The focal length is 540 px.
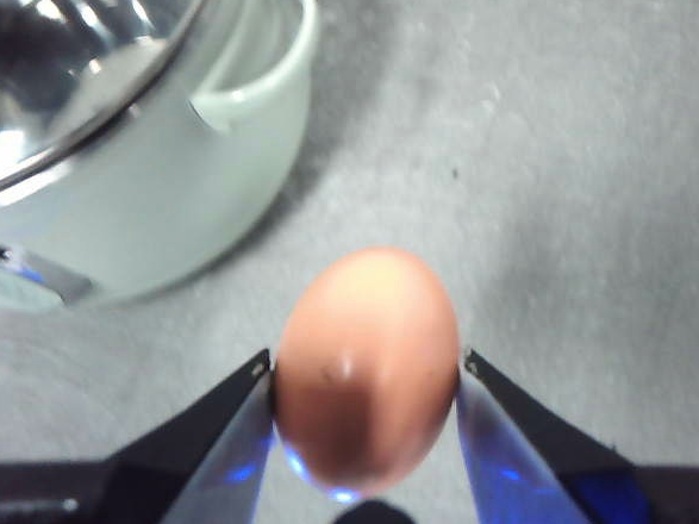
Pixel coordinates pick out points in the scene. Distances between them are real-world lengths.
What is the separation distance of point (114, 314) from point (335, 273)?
0.249m

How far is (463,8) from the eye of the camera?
1.146 feet

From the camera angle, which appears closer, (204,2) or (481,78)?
(204,2)

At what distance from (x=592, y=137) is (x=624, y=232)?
6.0 cm

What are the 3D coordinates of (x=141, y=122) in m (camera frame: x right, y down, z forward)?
(-0.077, -0.052, 0.203)

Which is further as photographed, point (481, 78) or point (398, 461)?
point (481, 78)

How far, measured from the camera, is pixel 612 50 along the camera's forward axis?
321 millimetres

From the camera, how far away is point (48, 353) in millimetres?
330

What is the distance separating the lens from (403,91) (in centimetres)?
33.9

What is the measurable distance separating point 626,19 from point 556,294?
18.1 centimetres

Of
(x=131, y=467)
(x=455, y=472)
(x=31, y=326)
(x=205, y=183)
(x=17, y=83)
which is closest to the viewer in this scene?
(x=131, y=467)

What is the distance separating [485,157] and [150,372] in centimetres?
23.2

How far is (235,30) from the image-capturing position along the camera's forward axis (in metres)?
0.216

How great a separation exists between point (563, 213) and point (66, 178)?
0.798ft

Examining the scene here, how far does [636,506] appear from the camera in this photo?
0.195 feet

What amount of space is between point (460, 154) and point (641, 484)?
0.278 meters

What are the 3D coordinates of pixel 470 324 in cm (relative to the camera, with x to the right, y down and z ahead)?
(6.6, 3.4, 29.0)

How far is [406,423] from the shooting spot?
10.7 cm

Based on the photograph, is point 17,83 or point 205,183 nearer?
point 205,183

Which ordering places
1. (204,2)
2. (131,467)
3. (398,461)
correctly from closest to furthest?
(131,467)
(398,461)
(204,2)

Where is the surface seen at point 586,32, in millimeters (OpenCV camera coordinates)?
(146, -141, 328)

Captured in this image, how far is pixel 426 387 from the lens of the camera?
0.360 feet

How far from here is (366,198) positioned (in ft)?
1.058
